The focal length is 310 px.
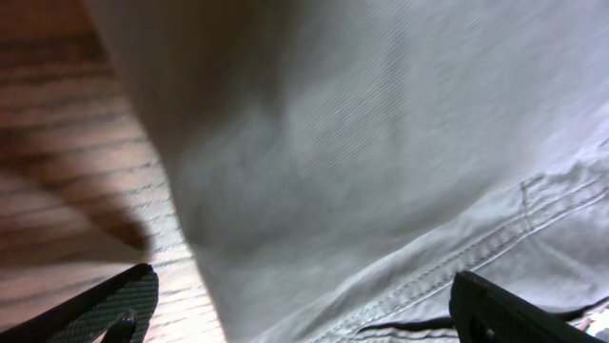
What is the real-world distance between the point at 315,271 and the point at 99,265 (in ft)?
0.270

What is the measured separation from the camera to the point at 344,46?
0.299 feet

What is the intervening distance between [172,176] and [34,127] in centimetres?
3.4

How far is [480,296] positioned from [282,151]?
69 mm

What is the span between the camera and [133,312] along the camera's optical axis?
3.27 inches

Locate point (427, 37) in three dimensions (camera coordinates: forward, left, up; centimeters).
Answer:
(10.0, -4.0, 4.4)

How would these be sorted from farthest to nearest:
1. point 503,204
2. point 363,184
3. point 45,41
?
point 503,204, point 363,184, point 45,41

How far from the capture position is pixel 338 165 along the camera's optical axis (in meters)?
0.111

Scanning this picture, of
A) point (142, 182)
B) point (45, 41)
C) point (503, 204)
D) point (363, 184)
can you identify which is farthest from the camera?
point (503, 204)

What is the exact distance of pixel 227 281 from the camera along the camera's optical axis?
0.121 metres

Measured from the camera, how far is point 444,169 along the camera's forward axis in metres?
0.134

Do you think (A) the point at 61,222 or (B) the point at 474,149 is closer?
(A) the point at 61,222

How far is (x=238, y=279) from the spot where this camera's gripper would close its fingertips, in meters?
0.038

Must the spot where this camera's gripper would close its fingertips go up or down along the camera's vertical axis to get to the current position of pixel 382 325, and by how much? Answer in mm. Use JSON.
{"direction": "down", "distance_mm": 54}

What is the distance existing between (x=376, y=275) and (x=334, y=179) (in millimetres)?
70

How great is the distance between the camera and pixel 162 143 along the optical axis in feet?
0.284

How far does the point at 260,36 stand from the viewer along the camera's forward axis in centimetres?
8.0

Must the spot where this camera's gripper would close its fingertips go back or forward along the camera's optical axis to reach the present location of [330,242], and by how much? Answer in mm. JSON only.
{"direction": "forward", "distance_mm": 36}

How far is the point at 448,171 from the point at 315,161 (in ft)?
0.217

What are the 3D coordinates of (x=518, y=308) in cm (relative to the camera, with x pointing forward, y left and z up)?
(6.8, -4.8, -3.0)

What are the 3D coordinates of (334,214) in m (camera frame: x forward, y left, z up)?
(0.123, -0.011, -0.017)

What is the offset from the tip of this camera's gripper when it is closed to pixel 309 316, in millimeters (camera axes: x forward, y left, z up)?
(58, -3, -38)

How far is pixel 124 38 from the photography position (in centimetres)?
7.2

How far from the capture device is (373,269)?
0.505ft

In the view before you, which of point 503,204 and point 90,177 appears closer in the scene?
point 90,177

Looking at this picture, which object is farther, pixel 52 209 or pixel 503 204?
pixel 503 204

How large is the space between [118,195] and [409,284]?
0.147 metres
